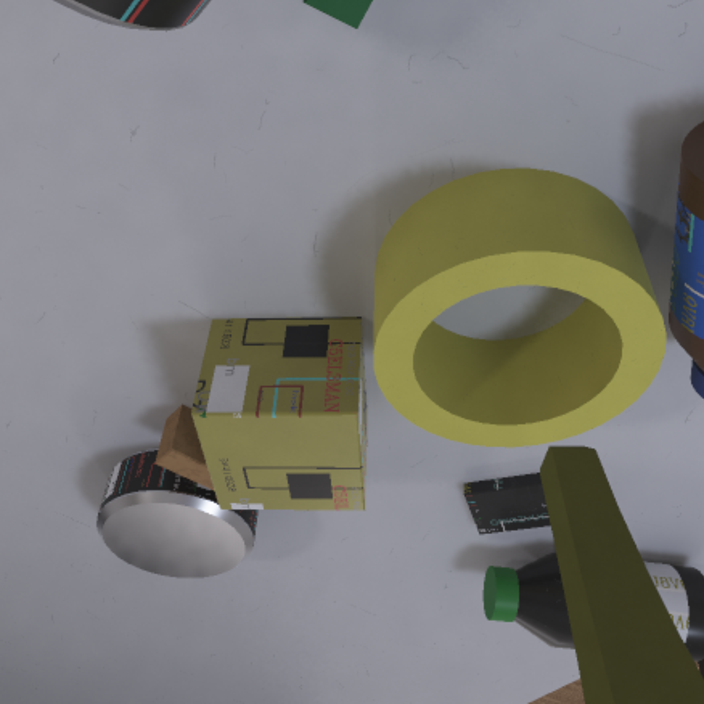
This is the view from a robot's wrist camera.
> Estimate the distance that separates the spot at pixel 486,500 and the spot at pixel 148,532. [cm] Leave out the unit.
18
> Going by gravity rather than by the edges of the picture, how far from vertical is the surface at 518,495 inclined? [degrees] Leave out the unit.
88
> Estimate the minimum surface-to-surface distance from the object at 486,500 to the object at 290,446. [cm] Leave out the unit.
8
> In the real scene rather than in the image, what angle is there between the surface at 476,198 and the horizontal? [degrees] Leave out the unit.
90
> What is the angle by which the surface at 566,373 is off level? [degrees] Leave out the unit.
90
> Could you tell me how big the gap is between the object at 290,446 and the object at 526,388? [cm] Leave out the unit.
1
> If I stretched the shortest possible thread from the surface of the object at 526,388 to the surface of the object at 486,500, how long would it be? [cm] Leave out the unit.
9
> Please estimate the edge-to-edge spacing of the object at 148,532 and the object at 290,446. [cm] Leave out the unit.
3
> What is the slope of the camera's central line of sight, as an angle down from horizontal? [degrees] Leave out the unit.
43
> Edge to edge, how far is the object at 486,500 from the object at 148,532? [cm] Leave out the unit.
11
